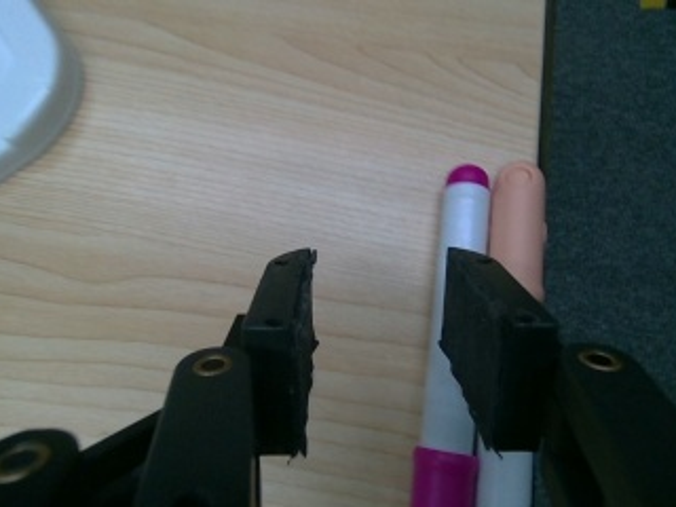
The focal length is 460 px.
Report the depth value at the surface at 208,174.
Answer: 17.0cm
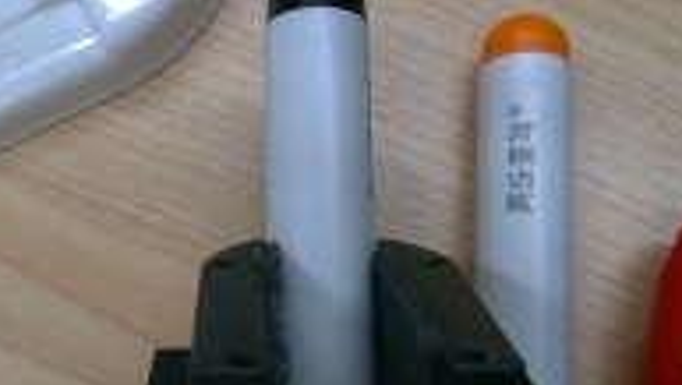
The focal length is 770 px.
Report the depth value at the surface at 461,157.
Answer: 13.9cm
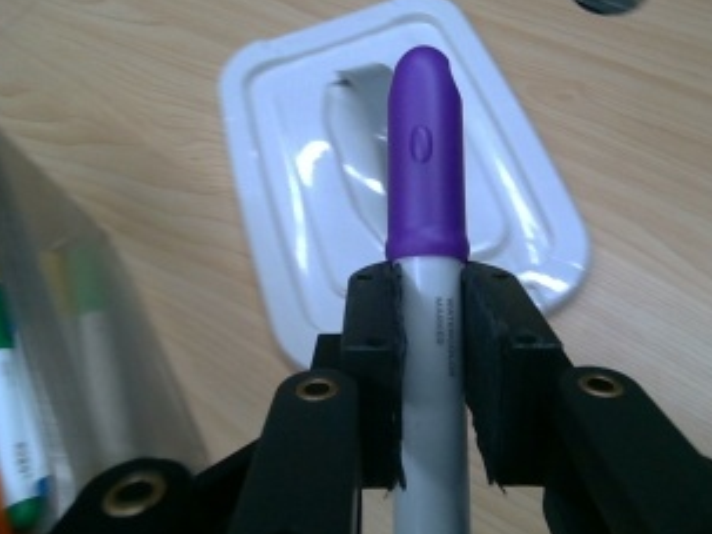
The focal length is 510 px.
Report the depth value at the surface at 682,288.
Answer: 24.3cm
